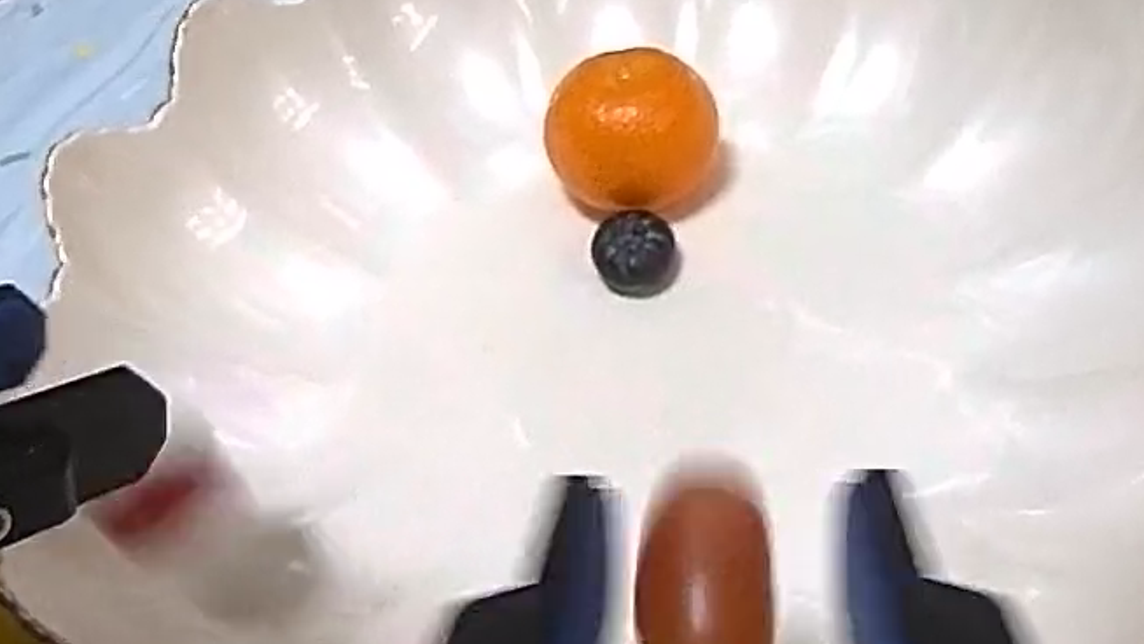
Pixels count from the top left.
1. If the small orange seen at <634, 118> stays put, which way does the white scalloped bowl seen at <983, 252> go to reach it, right or left?
left
2. Would the small orange seen at <634, 118> be too wide for fingers opened to 0.084 m? Return a boolean.
false
3. For moving the white scalloped bowl seen at <983, 252> to the small orange seen at <634, 118>, state the direction in the image: up or down.
up
